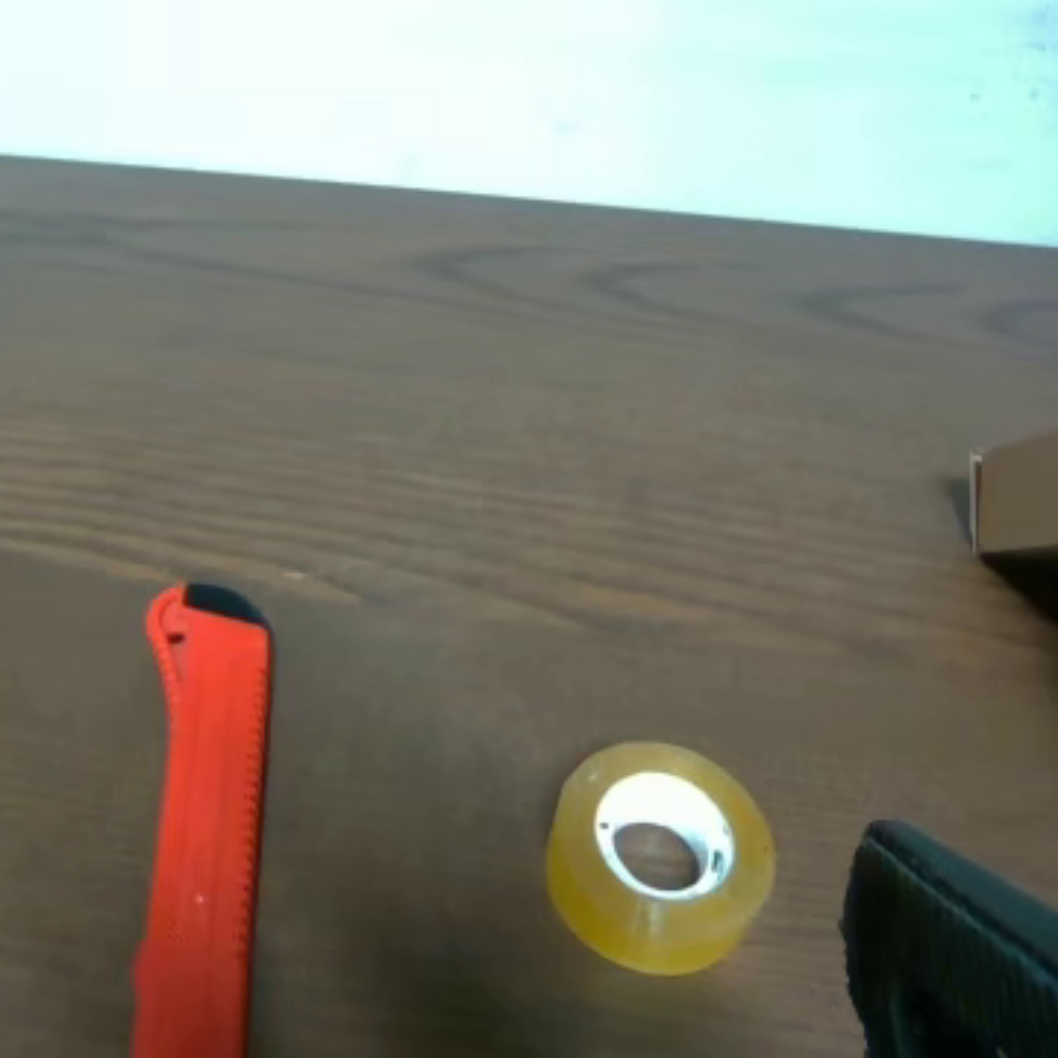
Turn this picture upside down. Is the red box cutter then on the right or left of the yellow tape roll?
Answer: right
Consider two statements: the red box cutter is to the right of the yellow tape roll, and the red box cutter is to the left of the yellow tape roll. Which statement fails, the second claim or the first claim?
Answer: the first claim
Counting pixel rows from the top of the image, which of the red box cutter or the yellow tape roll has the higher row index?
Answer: the yellow tape roll
